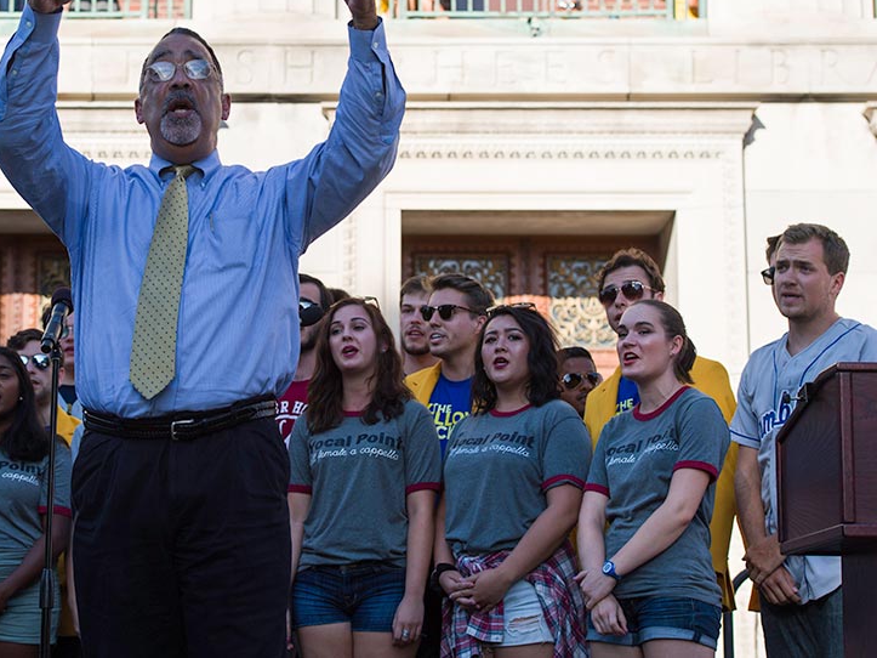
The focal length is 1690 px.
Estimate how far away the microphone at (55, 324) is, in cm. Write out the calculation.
Edges: (66, 287), (45, 354)
Physical span across the line of sight ≈ 23.8 cm
Apparent span = √((66 - 45)² + (354 - 287)²) = 70 px
Depth = focal length × physical span / apparent span = 1690 × 23.8 / 70 = 574.6 cm
